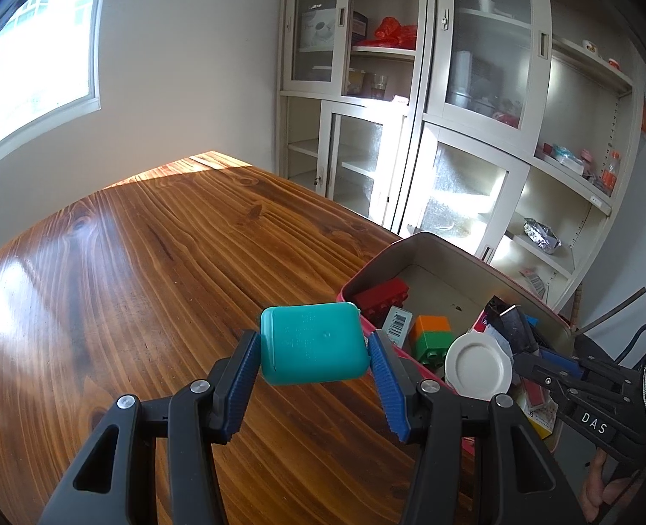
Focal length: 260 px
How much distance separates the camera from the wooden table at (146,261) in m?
0.305
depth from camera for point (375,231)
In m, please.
0.410
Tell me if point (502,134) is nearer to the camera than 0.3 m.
No
